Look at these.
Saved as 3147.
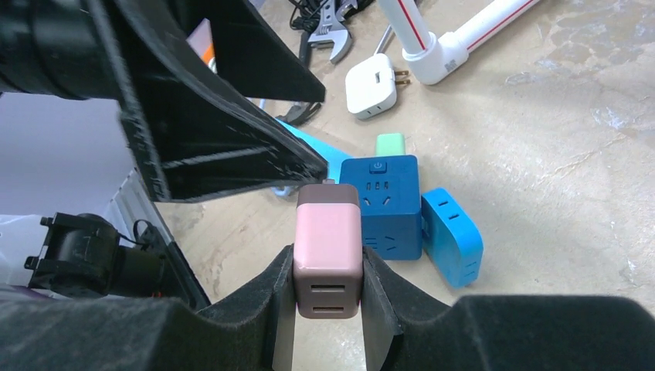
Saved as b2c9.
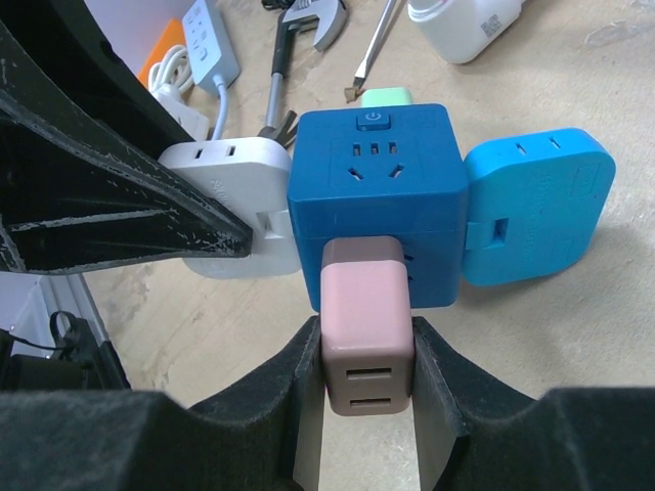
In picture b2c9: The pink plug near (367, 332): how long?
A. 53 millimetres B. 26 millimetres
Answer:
A. 53 millimetres
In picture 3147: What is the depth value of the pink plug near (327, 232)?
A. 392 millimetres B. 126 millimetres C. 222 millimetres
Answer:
B. 126 millimetres
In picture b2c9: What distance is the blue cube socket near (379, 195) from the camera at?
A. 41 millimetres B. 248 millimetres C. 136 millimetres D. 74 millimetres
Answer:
C. 136 millimetres
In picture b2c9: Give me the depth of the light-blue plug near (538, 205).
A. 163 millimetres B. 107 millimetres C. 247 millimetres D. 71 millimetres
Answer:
A. 163 millimetres
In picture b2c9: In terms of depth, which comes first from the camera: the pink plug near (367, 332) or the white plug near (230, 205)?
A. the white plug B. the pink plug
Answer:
B. the pink plug
